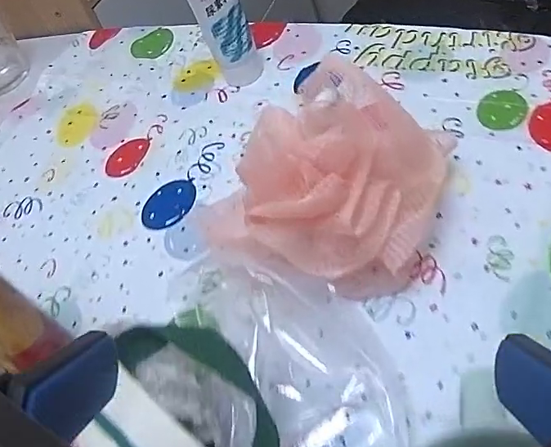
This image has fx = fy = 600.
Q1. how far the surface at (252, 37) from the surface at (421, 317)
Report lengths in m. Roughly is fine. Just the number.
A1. 0.27

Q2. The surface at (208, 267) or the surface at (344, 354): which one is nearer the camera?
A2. surface at (344, 354)

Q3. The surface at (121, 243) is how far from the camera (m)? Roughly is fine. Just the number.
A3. 0.41

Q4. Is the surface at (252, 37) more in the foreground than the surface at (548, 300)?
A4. no

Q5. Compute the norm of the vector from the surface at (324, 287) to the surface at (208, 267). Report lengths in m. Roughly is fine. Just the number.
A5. 0.10

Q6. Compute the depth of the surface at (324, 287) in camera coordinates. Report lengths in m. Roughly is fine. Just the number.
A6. 0.31

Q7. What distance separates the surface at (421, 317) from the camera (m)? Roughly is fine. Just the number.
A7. 0.32

